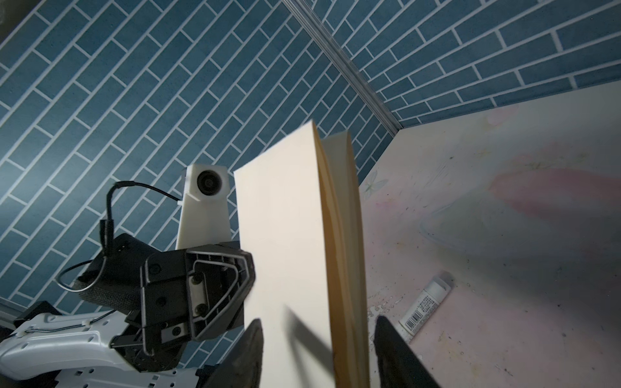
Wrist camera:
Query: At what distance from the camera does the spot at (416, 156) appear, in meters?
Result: 0.566 m.
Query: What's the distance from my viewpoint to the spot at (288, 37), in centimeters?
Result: 63.9 cm.
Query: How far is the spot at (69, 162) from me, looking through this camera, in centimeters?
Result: 52.2 cm.
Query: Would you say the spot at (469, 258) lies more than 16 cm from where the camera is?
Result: Yes.
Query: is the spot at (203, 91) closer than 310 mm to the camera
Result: No.
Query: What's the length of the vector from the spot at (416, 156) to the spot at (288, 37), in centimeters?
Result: 48.8 cm.
